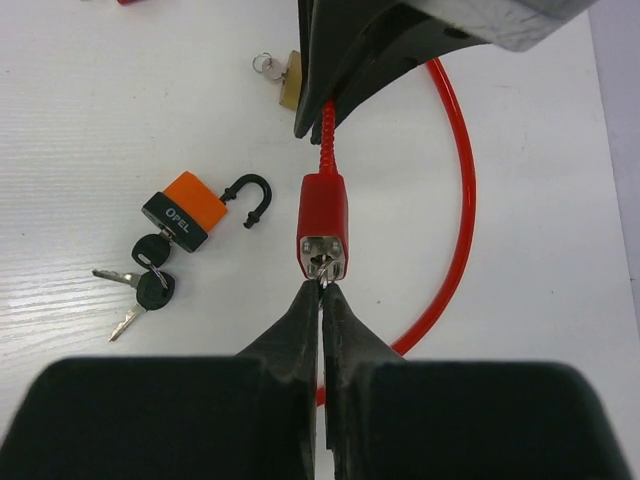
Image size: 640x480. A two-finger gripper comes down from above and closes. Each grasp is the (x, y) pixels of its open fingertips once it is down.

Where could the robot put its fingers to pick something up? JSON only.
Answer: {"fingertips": [[119, 212], [206, 263]]}

